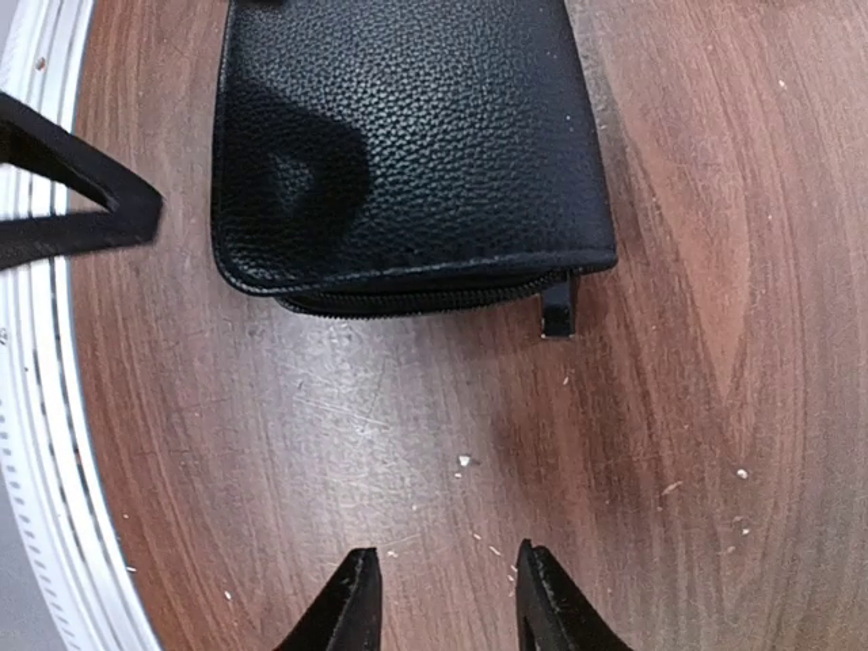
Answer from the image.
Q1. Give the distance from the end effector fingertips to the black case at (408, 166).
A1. 9.2 cm

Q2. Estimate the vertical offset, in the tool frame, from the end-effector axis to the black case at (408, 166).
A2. up 7.9 cm

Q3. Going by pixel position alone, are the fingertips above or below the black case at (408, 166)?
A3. below

